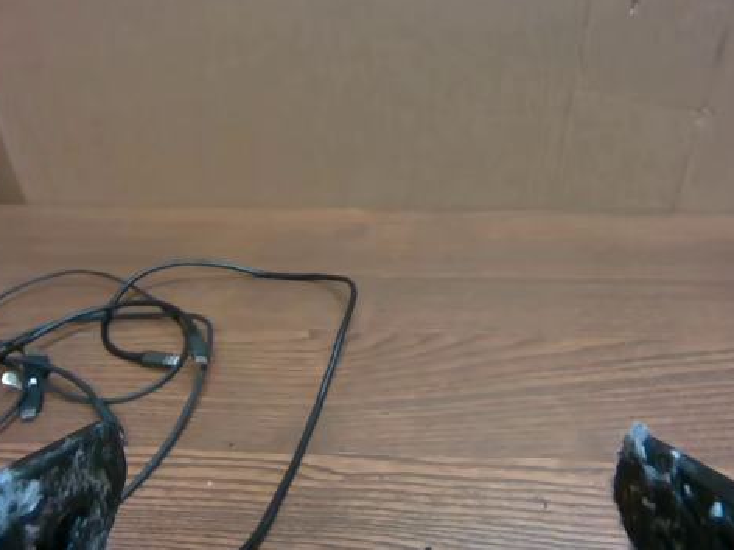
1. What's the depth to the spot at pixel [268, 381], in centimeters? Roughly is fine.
Close to 36 cm.
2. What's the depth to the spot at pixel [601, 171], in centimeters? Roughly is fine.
Close to 58 cm.
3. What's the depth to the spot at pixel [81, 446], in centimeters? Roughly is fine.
Close to 8 cm.
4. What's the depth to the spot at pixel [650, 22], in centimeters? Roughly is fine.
Close to 50 cm.
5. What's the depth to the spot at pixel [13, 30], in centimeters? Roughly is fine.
Close to 55 cm.
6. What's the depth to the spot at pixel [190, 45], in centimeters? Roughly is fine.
Close to 55 cm.
